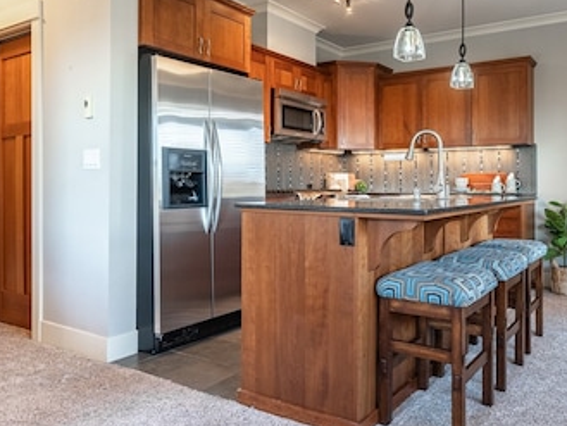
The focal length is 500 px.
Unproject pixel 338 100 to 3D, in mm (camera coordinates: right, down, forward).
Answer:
(608, -1201, 5184)

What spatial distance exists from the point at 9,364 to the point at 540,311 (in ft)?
10.4

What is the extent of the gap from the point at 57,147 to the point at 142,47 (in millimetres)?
831

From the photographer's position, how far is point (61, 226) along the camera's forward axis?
3.36 meters

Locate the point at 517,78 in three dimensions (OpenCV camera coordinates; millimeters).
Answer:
(2257, -1294, 4390)

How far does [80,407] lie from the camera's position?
2467mm

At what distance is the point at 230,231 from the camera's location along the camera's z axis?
360 centimetres

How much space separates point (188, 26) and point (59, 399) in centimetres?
226

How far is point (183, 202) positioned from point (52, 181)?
2.74 ft

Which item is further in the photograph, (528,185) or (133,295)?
(528,185)

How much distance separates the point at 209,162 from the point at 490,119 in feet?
9.31

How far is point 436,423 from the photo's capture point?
2069 mm

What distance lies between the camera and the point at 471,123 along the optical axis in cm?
470

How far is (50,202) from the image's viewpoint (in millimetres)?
3429

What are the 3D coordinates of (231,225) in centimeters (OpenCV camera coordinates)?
(-34, 7, 361)

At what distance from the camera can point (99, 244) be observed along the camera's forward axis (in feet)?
10.2

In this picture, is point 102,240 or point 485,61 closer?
point 102,240

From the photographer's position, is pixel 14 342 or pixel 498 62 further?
pixel 498 62

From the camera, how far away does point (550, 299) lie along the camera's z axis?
4.07m

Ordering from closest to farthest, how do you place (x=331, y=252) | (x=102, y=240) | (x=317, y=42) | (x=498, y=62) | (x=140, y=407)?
(x=331, y=252) < (x=140, y=407) < (x=102, y=240) < (x=498, y=62) < (x=317, y=42)

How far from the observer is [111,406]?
246 cm

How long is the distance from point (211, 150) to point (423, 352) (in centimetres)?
203

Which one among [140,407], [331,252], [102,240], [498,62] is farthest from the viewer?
[498,62]
